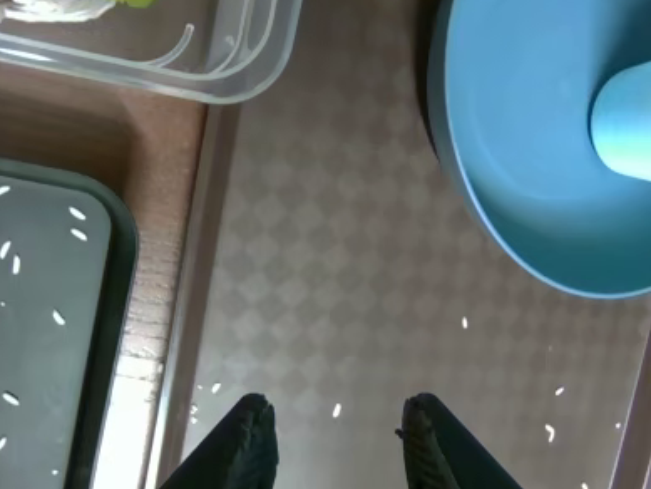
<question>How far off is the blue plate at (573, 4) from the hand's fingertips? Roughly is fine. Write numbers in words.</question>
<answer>Twenty-seven centimetres</answer>
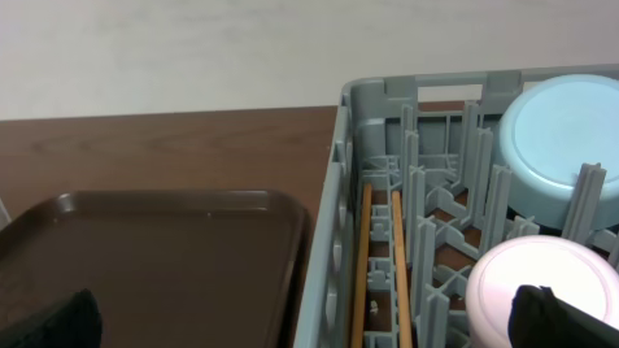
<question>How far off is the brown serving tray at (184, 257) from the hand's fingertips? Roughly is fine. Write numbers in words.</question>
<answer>Twenty-nine centimetres</answer>
